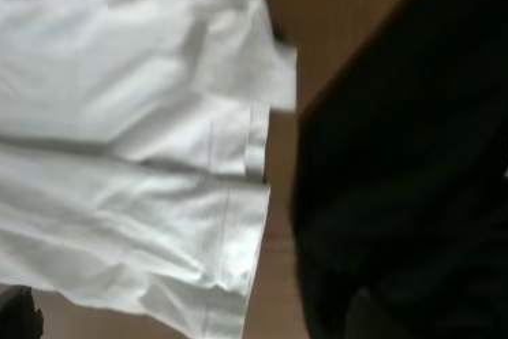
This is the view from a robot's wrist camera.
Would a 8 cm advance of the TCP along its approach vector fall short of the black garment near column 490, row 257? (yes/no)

Yes

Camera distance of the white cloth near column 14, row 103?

32.9 cm

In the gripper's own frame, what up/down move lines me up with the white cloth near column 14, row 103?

Down by 3.5 cm

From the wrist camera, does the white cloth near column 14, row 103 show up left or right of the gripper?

Left

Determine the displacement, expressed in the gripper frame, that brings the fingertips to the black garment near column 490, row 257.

Right by 17.3 cm, down by 9.3 cm, forward by 13.5 cm

